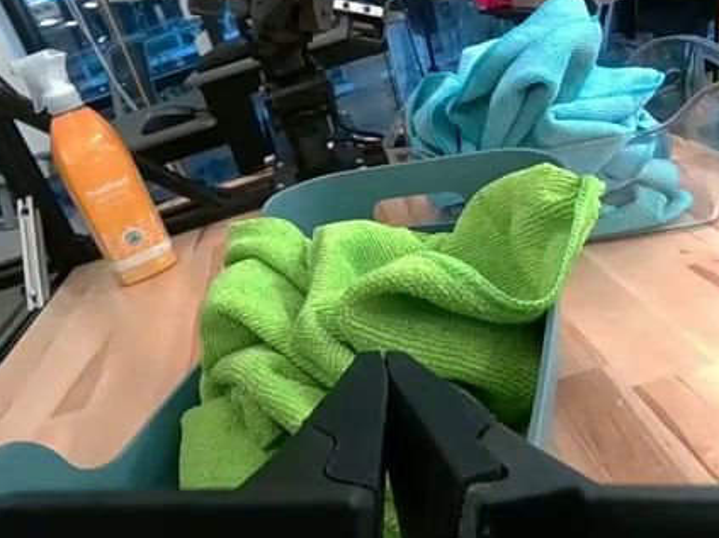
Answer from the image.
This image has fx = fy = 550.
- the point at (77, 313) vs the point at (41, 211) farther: point at (41, 211)
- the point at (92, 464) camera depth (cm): 35.9
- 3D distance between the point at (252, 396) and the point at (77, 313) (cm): 48.2
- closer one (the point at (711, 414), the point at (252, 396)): point at (252, 396)
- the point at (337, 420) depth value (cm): 7.4
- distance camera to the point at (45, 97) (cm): 55.6
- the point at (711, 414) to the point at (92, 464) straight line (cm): 36.7
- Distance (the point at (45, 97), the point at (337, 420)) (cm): 61.3
